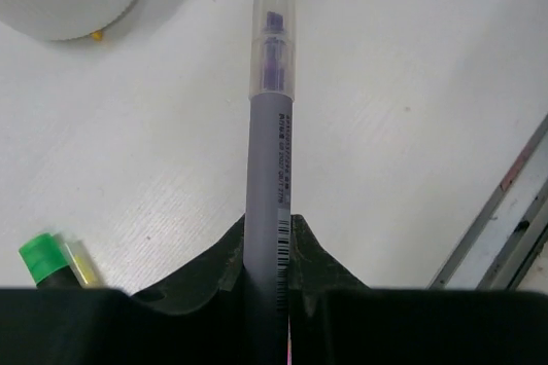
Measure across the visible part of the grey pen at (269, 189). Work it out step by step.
Physical size: about 1.0 cm
Edge pixels: (247, 189), (289, 190)
Apparent size = sqrt((289 - 247)^2 + (190 - 189)^2) = 42 px
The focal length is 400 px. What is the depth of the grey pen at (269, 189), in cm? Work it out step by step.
Depth = focal length * physical size / apparent size = 400 * 1.0 / 42 = 9.5 cm
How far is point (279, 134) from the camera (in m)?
0.101
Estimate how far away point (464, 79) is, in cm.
33.3
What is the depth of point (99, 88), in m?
0.347
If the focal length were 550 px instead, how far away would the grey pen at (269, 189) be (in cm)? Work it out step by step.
Depth = focal length * physical size / apparent size = 550 * 1.0 / 42 = 13.1 cm
